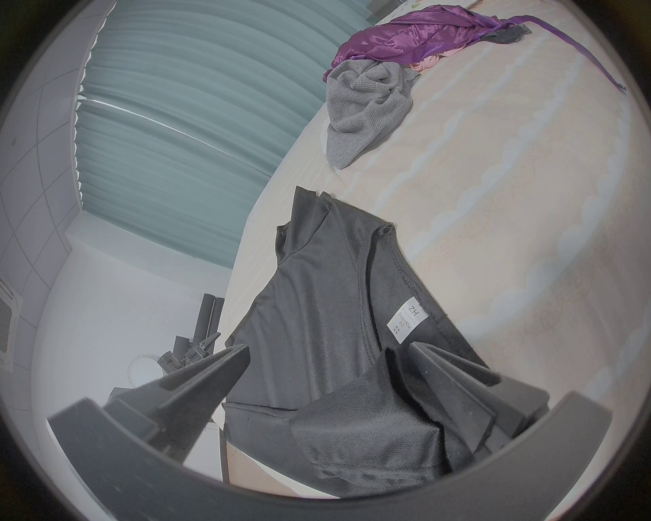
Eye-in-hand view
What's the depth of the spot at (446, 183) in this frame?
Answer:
~0.129 meters.
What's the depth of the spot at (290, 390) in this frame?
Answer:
~0.195 meters.
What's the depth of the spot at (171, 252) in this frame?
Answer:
~2.025 meters.
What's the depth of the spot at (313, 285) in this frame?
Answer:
~0.236 meters.
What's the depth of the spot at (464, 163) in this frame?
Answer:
~0.118 meters.
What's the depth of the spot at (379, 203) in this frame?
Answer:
~0.191 meters.
